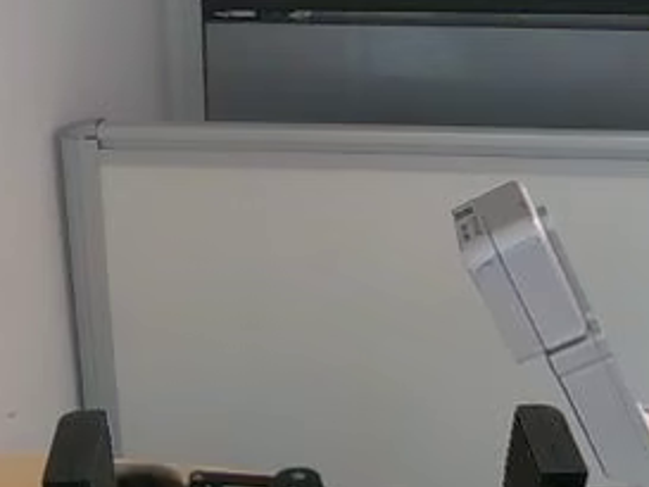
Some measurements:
<question>From where the camera stands, is point (364, 407) or point (543, 15) closer?</question>
<answer>point (364, 407)</answer>
<question>From the camera, how far is point (412, 457)?</question>
<answer>818 millimetres</answer>
<question>Find the distance between point (274, 67) and point (188, 58).</question>
<answer>91 millimetres</answer>
<question>I'm trying to tell which is farther from the camera, point (188, 58) or point (410, 157).</question>
<answer>point (188, 58)</answer>
